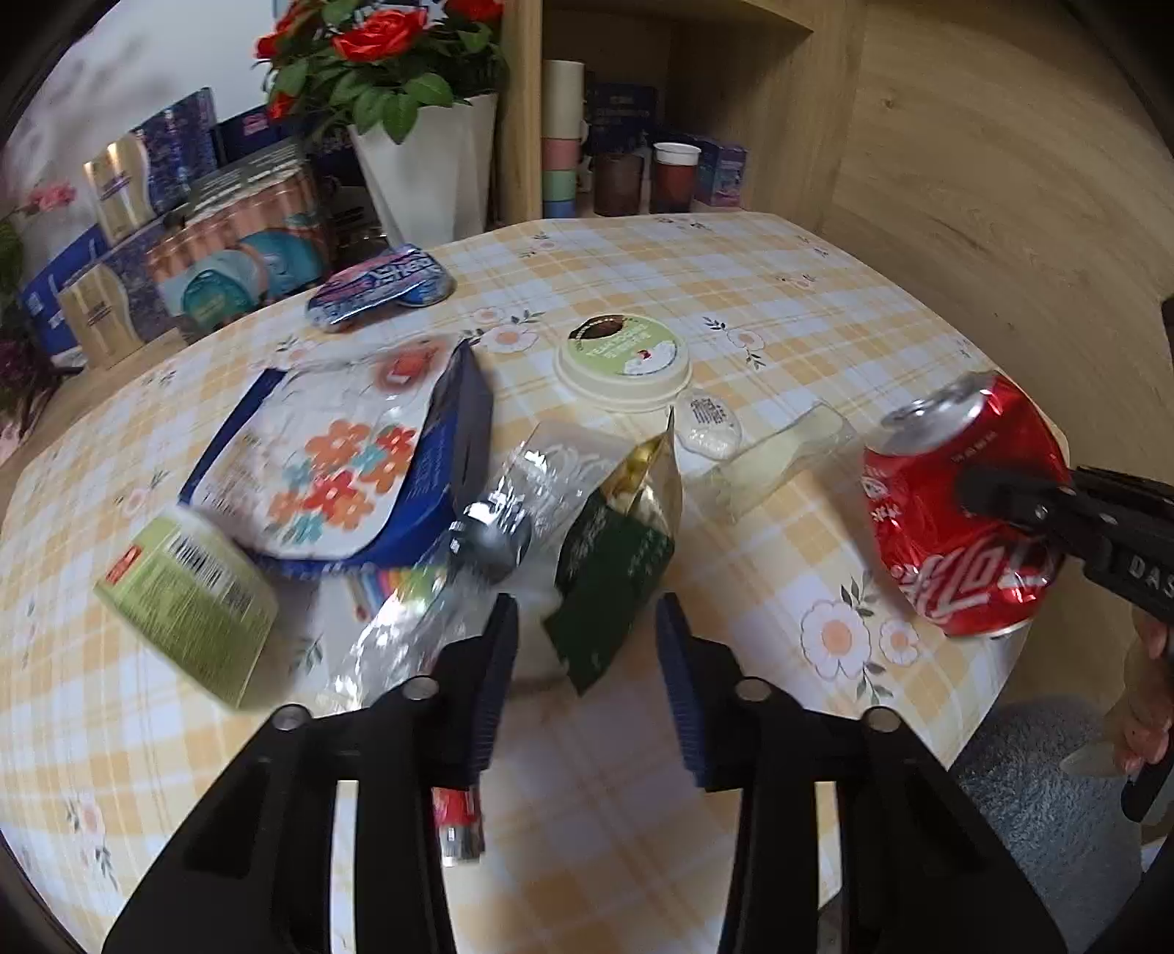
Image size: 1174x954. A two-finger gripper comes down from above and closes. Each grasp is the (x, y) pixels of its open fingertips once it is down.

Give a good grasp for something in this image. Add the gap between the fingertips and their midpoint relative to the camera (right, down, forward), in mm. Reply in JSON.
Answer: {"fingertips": [[766, 427], [816, 474]], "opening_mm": 41, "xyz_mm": [119, -22, 240]}

